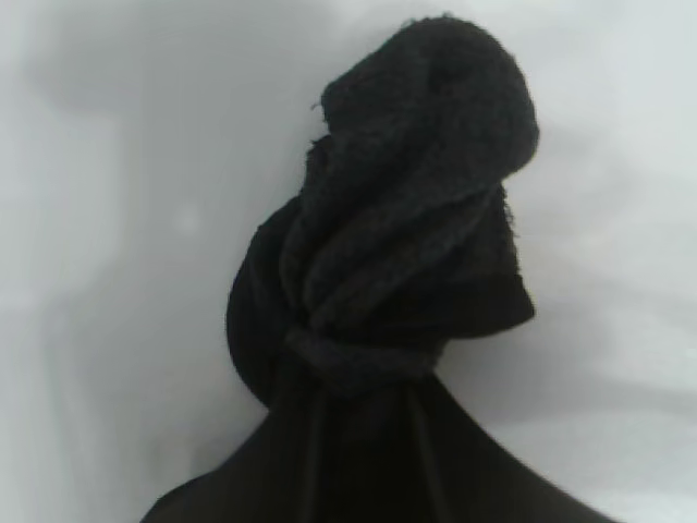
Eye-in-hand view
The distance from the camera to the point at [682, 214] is 12.0 cm.
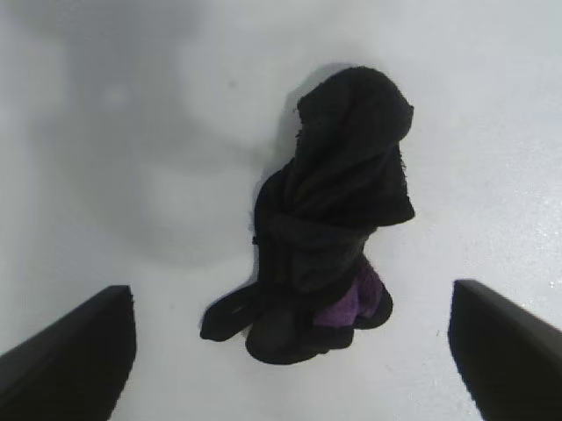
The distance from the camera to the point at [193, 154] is 22.0 cm.
